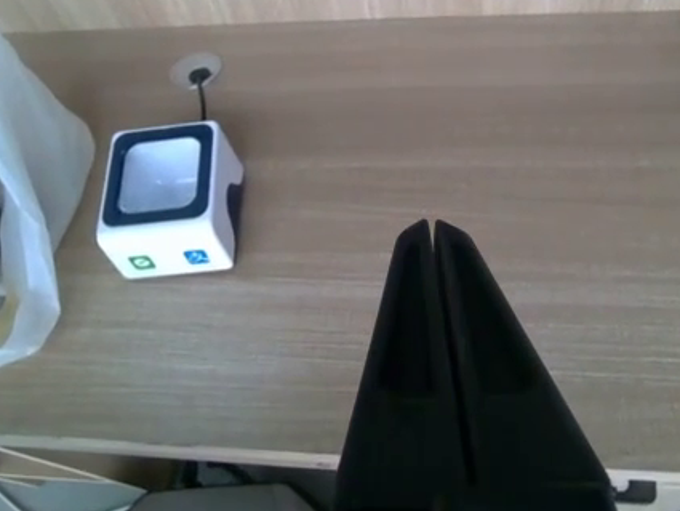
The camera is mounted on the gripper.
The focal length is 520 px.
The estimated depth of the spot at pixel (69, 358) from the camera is 43 centimeters.
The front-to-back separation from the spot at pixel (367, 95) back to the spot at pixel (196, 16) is 10 centimeters.
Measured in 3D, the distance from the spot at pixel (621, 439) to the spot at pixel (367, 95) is 39 centimeters.
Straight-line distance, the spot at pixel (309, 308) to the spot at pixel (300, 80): 28 centimeters.
